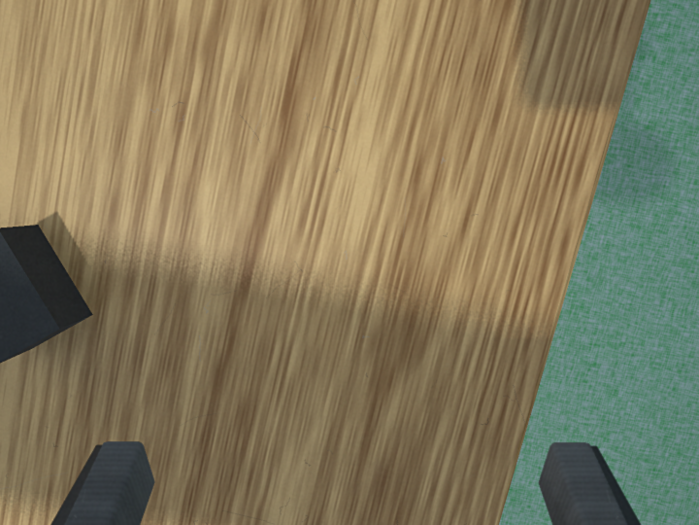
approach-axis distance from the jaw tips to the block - 0.058 meters
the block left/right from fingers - Left 0.096 meters
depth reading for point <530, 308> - 0.177 meters
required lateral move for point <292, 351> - Left
